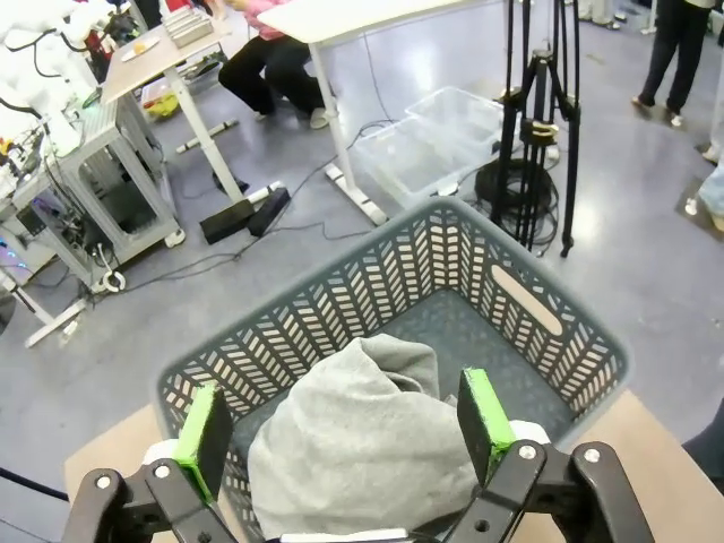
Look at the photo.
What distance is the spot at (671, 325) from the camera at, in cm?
Approximately 119.2 centimeters.

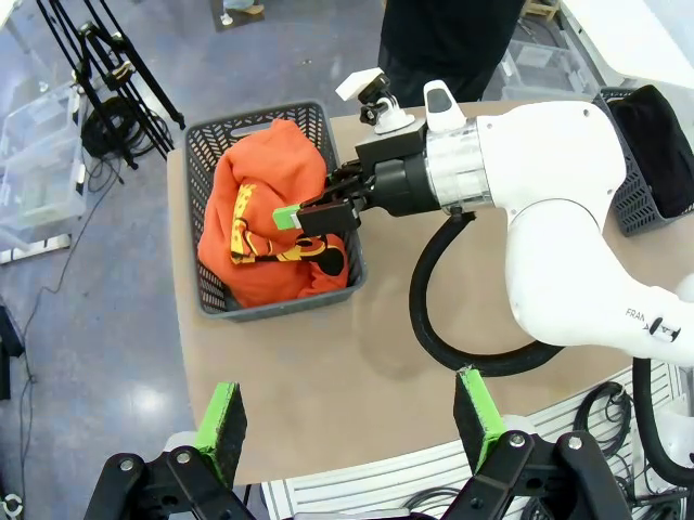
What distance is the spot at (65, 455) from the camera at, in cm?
Approximately 123.6 centimeters.

